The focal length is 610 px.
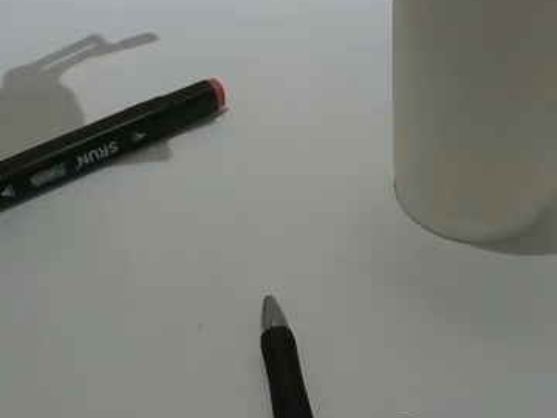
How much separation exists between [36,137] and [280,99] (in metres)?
0.122

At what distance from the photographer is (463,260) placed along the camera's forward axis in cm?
24.3

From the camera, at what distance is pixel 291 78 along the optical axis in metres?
0.334

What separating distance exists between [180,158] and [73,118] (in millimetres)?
64

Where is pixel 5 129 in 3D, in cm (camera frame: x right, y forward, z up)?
(-13.3, 30.3, 3.9)

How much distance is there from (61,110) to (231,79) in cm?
8.9

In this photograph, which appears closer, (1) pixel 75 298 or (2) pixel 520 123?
(2) pixel 520 123

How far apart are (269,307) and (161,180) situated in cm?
8.8

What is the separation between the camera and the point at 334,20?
0.377 m

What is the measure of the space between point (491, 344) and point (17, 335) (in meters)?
0.173

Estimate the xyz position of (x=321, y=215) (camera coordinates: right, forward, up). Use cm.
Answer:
(1.8, 26.2, -0.3)

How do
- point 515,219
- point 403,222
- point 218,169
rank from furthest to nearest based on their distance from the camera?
point 218,169 > point 403,222 > point 515,219

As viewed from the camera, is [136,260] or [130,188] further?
[130,188]

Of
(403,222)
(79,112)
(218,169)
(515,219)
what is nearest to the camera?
(515,219)

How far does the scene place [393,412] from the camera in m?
0.198

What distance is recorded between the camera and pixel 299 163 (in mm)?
286

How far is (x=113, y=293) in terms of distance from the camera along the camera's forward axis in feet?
0.765

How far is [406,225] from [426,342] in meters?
0.059

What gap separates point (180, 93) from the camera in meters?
0.295

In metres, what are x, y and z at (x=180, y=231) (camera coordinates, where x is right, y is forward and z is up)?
(-0.041, 0.256, -0.010)

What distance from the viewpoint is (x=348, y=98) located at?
1.054ft

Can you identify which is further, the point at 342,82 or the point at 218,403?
the point at 342,82

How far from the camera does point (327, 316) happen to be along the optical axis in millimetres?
226
